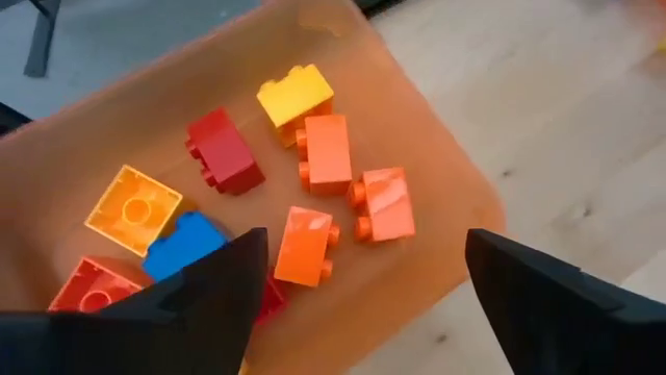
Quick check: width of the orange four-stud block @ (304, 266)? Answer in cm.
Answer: Around 1.8 cm, I'd say.
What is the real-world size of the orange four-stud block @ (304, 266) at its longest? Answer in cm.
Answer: Best guess, 3.0 cm.
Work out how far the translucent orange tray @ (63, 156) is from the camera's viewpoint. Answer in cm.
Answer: 13.1 cm, roughly.
